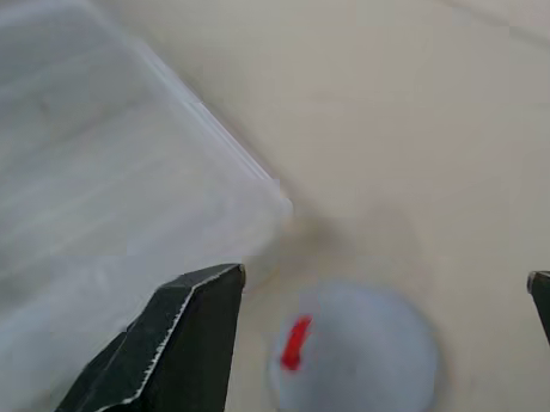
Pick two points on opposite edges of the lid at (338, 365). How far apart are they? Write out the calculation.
True size ~ 4.9 cm
Endpoints: (272, 353), (435, 384)
Size in pixels = sqrt((435 - 272)**2 + (384 - 353)**2) = 166 px
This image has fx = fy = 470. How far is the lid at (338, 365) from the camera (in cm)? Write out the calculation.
Distance from the camera = focal length * true size / size in pixels = 470 * 4.9 / 166 = 13.9 cm
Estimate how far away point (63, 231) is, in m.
0.171
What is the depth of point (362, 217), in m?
0.174
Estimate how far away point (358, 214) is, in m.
0.174
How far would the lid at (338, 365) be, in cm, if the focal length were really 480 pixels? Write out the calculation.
Distance from the camera = focal length * true size / size in pixels = 480 * 4.9 / 166 = 14.2 cm
